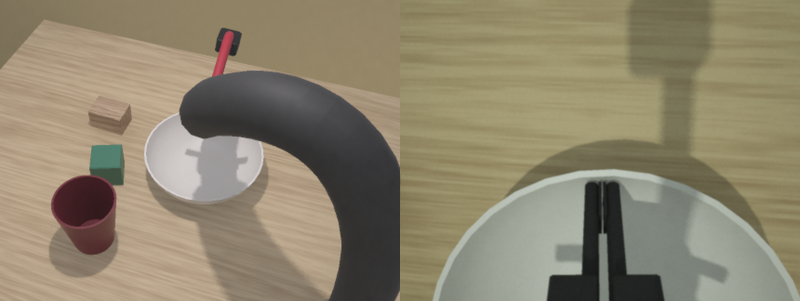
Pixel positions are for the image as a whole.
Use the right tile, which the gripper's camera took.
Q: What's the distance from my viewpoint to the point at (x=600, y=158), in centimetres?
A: 17
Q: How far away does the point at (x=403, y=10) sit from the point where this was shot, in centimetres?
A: 17
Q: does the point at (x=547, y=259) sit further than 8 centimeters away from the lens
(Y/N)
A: Y
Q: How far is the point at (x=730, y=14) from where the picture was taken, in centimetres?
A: 16
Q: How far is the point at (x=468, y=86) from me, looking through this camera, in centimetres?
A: 17
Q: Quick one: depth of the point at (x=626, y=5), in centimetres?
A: 16
